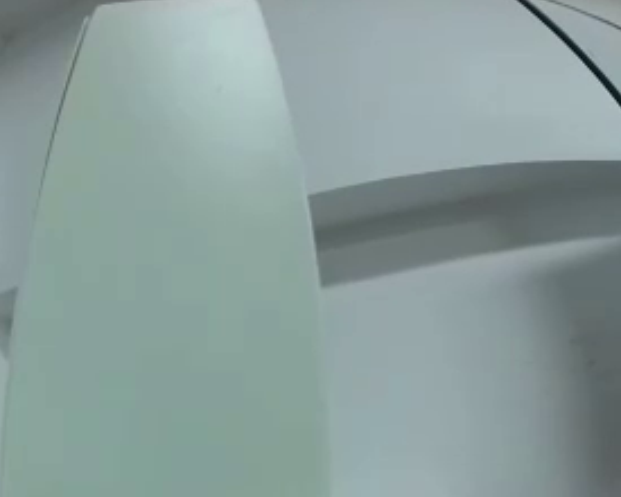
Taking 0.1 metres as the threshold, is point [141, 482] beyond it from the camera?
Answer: nope
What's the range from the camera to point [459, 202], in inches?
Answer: The camera is 39.3 inches from point [459, 202].
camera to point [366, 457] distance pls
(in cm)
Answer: It's about 67.7 centimetres away.
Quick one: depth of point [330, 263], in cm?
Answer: About 89.8 centimetres.
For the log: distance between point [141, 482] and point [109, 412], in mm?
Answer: That's roughly 17 millimetres.
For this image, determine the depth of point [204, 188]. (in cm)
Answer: Maybe 9.3 centimetres.
